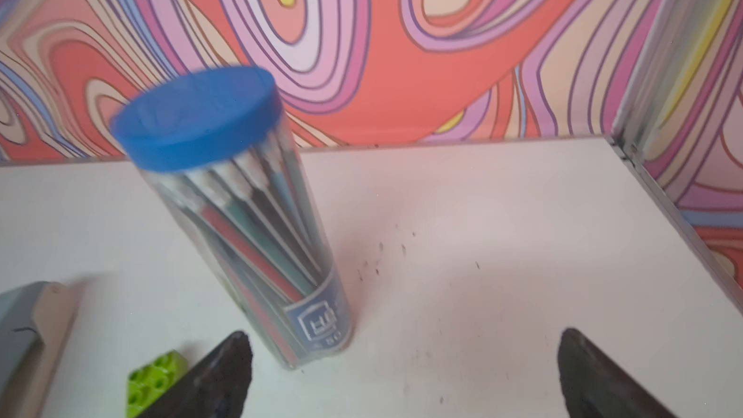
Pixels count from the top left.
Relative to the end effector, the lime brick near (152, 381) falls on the left.
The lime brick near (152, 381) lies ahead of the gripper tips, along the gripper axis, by 8 cm.
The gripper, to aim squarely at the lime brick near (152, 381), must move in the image down.
